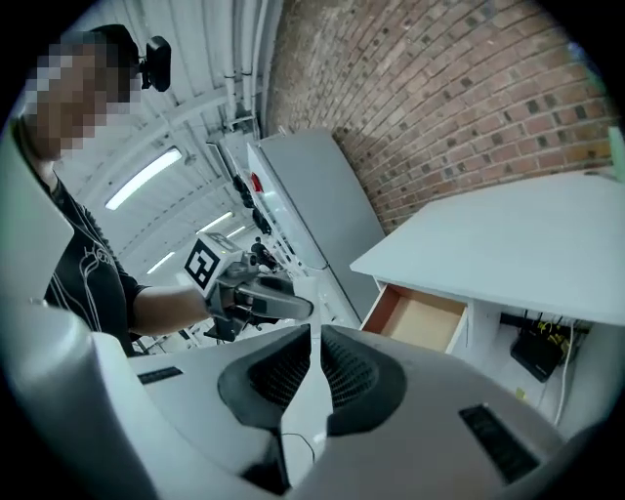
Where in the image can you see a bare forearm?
(160, 305)

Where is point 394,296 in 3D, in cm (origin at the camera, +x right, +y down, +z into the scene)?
(31.2, 18.6, 52.1)

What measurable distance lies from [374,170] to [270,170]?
0.669 m

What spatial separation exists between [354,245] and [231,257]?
2.827 ft

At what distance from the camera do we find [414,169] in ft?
2.138

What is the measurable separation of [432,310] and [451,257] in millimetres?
247

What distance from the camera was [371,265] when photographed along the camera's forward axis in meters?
0.435

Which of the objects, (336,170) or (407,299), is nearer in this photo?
(407,299)

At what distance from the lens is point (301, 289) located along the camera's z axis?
0.206 m

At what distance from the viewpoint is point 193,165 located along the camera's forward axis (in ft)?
6.043

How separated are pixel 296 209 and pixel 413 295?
0.713 m

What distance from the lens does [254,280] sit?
20.5 cm

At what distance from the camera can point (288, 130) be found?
53.38 inches

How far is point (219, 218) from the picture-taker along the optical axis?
349.6cm

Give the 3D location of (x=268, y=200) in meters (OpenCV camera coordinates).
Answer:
(-0.343, -0.358, 1.042)

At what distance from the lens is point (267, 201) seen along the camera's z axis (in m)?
1.064

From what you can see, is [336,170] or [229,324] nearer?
[229,324]

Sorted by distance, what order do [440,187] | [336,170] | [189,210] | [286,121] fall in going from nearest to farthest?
[440,187], [336,170], [286,121], [189,210]
